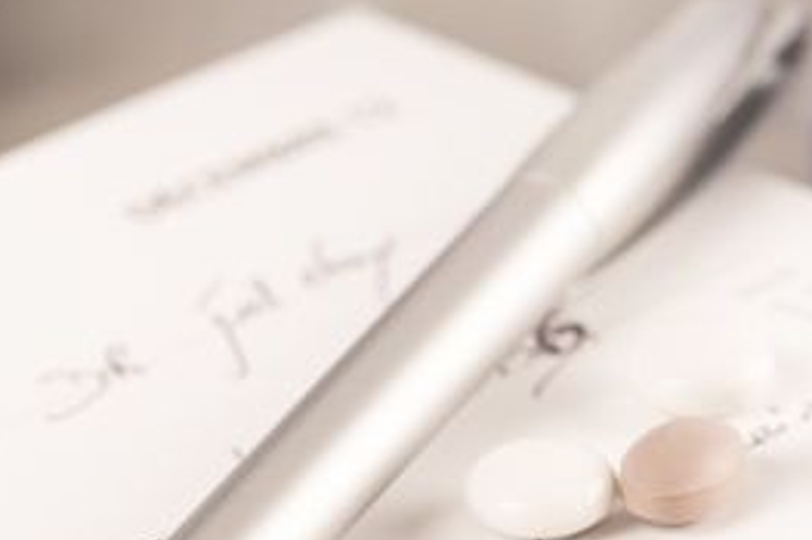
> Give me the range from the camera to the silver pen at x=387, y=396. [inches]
Somewhere near 11.1 in.
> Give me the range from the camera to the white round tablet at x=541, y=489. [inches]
Somewhere near 10.9 in.
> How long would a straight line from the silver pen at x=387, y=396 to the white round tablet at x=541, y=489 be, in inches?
About 0.6 in apart.
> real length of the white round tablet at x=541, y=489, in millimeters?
Around 11 mm, longest side.
